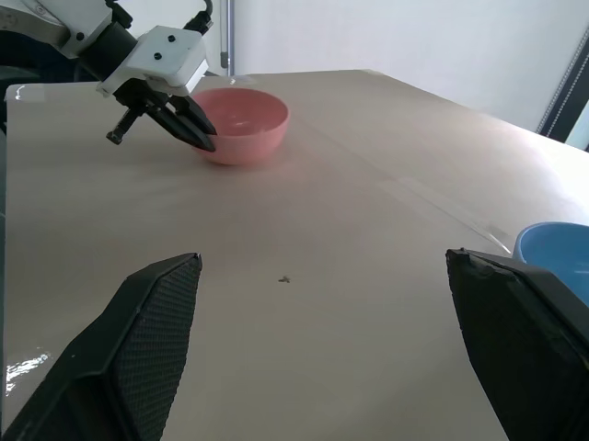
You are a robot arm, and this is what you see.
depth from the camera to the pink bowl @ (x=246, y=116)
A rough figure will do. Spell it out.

forty-six centimetres

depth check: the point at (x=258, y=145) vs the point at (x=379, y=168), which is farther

the point at (x=379, y=168)

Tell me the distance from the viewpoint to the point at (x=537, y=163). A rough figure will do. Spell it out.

fifty-two centimetres

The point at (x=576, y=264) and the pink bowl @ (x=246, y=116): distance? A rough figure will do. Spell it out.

thirty-seven centimetres

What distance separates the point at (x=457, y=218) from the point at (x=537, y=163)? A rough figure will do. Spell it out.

twenty-five centimetres

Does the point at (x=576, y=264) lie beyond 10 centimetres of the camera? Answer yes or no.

yes

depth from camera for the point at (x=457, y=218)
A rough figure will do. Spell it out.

thirty-eight centimetres

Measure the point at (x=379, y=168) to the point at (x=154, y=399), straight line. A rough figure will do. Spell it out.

forty-two centimetres

